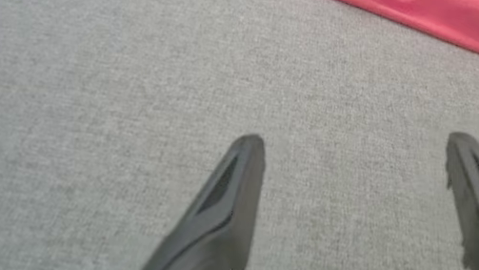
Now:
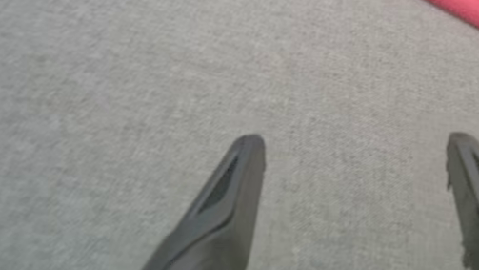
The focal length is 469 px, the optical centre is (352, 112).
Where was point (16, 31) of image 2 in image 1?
[41, 155]
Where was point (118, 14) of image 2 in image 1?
[144, 120]
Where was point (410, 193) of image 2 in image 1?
out of view
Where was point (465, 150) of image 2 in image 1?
on the gripper
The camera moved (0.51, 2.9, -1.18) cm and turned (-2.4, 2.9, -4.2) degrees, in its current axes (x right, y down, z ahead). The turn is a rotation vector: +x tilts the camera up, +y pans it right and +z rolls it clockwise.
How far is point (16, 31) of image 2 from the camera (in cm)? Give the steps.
Match in image 1: (41, 155)
Lens distortion: too large to triangulate
Depth by eye ≈ 16.5 cm
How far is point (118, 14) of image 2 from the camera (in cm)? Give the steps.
Match in image 1: (144, 120)
Lens distortion: small
Corrected for the turn = (144, 120) rotated by (2.4, -2.9, 4.2) degrees = (115, 84)
Disparity in y = 84 - 14 = 70 px
Pixels from centre = 84 - 112 = -28 px
Depth = (focal length × move down - pixels from centre × move ahead) / disparity = (469 × 2.9 - (-28) × (-1.18)) / 70 = (1360.1 - 33.04) / 70 = 1327.06 / 70 = 19.0 cm
